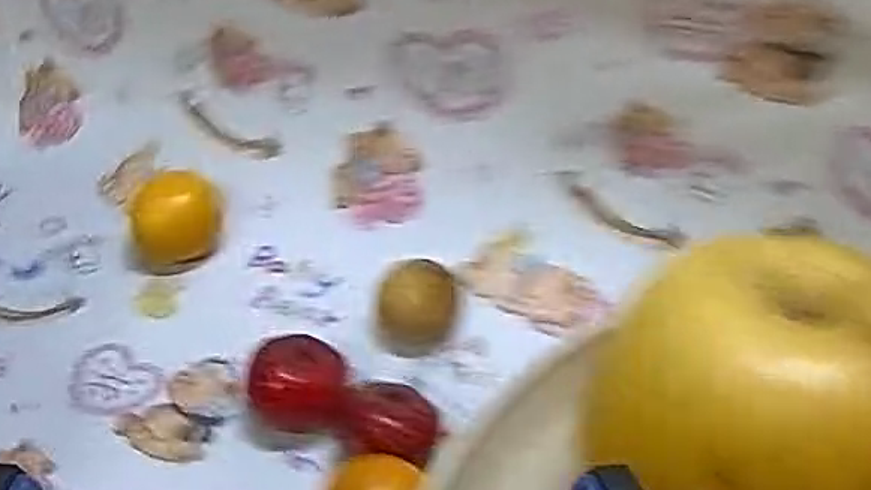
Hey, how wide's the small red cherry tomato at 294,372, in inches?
1.0 in.
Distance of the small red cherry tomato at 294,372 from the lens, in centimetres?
23.2 cm.
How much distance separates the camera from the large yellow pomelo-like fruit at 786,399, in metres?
0.141 m.
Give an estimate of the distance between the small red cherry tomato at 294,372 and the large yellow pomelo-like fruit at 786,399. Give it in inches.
4.9 in.
